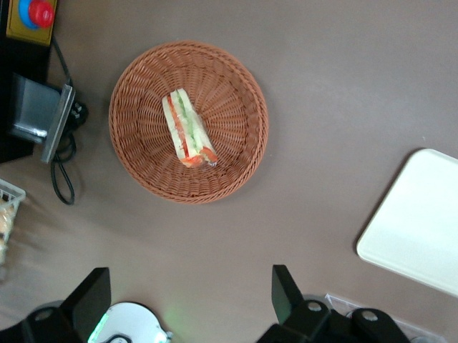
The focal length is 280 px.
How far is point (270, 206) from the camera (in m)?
0.593
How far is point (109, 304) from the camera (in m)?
0.141
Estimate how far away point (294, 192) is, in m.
0.579
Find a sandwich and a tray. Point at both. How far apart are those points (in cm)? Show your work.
Sandwich: at (187, 131), depth ≈ 45.7 cm
Tray: at (422, 221), depth ≈ 57.2 cm
Difference across the image ≈ 49.9 cm
Depth difference = 57.2 - 45.7 = 11.5 cm
Straight-line distance = √(difference across the image² + depth difference²) = √(49.9² + 11.5²) = 51.2 cm
